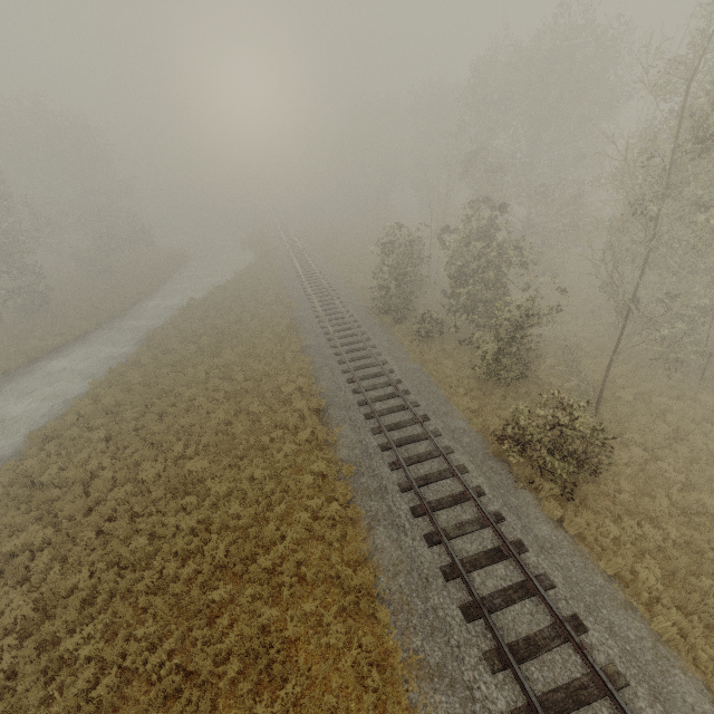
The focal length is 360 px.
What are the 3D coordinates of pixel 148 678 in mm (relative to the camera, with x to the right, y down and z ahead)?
(-5018, 7762, 8609)

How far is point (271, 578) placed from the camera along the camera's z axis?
10414mm

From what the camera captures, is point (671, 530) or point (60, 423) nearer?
point (671, 530)

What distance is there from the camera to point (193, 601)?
9.90m

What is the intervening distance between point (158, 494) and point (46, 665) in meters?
4.98

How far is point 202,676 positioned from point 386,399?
35.6 feet

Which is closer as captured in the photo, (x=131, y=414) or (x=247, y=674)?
(x=247, y=674)

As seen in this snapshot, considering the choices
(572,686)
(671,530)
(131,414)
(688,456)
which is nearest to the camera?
(572,686)

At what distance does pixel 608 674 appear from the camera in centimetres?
739

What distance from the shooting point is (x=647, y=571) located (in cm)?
906

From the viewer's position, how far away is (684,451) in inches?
496

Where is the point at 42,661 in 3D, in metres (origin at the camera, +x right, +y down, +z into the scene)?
(-7.79, 7.54, 8.85)

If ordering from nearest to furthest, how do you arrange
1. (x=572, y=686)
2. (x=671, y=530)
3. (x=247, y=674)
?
(x=572, y=686)
(x=247, y=674)
(x=671, y=530)

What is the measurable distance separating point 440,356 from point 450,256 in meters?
5.27

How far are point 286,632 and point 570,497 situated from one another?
9.06m

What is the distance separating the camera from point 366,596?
9.66 m

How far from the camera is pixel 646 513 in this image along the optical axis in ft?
34.8

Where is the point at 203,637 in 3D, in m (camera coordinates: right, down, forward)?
(-3.95, 7.23, 9.20)

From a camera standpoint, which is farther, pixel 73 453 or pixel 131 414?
pixel 131 414
